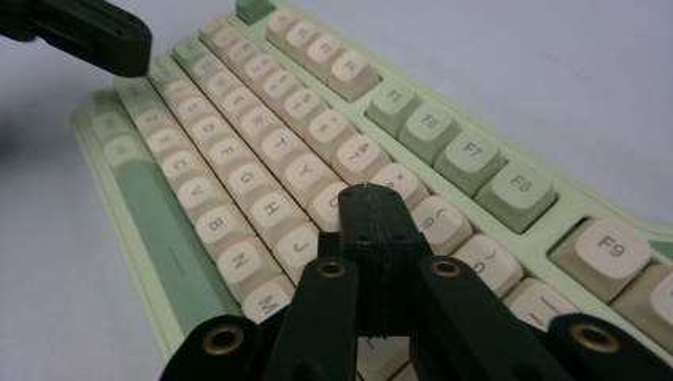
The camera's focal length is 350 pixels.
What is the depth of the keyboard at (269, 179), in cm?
14.4
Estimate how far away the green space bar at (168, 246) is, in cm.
12.4
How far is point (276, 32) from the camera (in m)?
0.179
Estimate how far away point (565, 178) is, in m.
0.114
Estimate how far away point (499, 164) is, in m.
0.114
